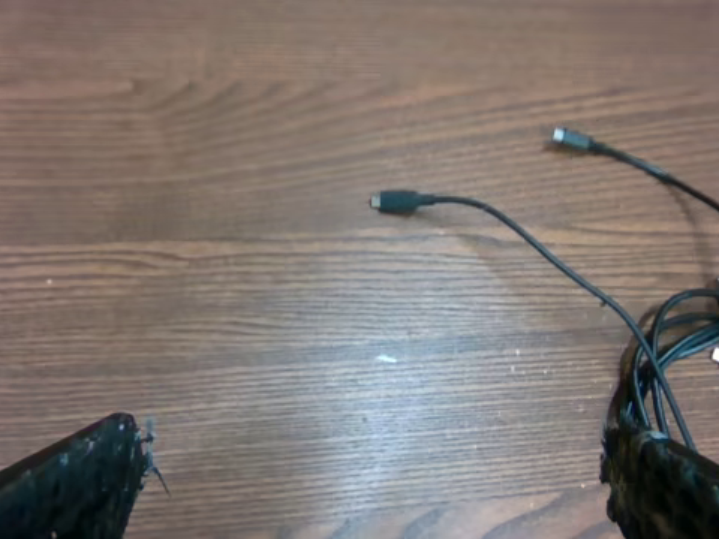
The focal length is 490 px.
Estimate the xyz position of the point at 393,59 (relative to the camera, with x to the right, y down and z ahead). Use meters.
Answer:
(0.026, -0.160, 0.368)

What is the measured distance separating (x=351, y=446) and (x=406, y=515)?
0.045 metres

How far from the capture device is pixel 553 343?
0.294 metres

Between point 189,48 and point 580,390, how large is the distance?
0.351 m

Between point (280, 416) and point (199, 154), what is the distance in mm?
176

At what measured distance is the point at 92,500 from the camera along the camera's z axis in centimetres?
8.3

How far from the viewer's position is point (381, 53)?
0.369 meters

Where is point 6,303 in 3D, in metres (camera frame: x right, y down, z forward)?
(-0.194, 0.019, 0.276)

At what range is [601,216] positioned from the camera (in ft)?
1.088

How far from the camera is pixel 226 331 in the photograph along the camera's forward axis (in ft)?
0.918

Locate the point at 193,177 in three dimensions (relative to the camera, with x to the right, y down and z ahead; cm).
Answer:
(-10.5, -5.9, 31.5)

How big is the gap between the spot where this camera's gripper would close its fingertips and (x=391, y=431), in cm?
18.1

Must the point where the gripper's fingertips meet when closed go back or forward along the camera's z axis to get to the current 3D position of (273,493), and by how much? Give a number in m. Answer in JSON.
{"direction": "forward", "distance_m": 0.156}

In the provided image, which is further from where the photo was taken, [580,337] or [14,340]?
[580,337]

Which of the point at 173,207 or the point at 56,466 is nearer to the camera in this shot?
the point at 56,466

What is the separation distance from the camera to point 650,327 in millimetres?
286

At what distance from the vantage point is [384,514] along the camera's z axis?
0.251 metres

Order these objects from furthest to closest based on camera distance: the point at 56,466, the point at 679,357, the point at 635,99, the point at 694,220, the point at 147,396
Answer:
the point at 635,99 > the point at 694,220 > the point at 679,357 > the point at 147,396 > the point at 56,466

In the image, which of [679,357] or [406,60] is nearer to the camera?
[679,357]

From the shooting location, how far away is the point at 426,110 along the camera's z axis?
13.88 inches

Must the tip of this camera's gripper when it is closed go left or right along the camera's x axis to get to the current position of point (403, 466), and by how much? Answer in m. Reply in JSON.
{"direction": "right", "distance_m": 0.020}

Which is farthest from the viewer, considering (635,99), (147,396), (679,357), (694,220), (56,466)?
(635,99)

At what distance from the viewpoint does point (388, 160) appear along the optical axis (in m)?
0.333

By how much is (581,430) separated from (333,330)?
15.6 cm

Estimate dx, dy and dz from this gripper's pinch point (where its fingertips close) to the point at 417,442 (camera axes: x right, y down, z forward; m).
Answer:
(0.028, 0.061, 0.171)

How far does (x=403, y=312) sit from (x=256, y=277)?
0.295ft

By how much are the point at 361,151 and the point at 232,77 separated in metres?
0.108
